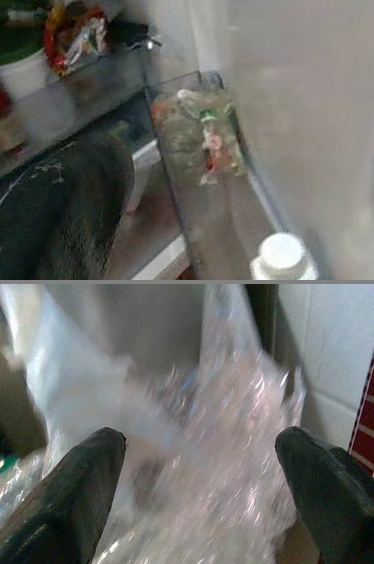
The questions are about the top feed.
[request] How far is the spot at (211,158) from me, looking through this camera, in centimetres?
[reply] Estimated at 64cm.
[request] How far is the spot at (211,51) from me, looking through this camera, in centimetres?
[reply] Estimated at 68cm.
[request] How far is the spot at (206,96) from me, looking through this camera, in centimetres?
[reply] Estimated at 66cm.
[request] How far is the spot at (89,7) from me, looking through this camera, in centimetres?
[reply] Estimated at 74cm.
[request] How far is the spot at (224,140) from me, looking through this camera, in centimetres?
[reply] Estimated at 64cm.
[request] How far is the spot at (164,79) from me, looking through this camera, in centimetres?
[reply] Estimated at 81cm.
